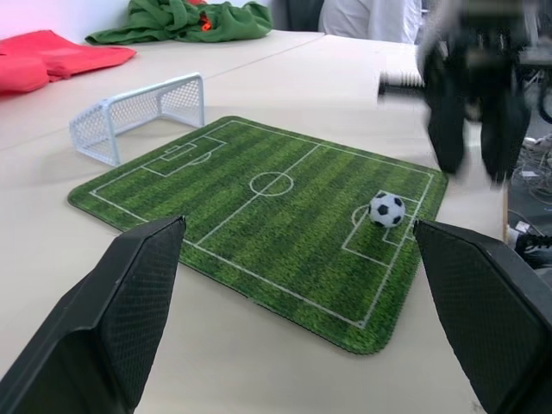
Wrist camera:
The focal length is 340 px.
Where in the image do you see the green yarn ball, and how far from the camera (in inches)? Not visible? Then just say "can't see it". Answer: can't see it
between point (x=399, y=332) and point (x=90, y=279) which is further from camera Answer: Point (x=399, y=332)
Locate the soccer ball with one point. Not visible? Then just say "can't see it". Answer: (x=387, y=210)
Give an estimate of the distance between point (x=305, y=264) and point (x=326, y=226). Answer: 1.6 inches
